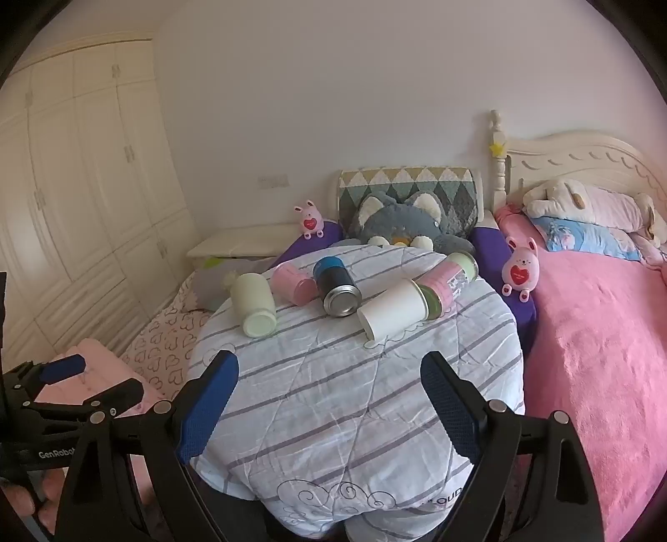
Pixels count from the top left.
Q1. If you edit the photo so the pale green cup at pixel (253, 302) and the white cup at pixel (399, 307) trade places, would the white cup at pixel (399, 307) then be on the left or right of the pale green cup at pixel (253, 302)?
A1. left

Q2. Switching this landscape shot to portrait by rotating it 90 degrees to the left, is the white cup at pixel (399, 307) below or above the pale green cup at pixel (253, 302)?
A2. above

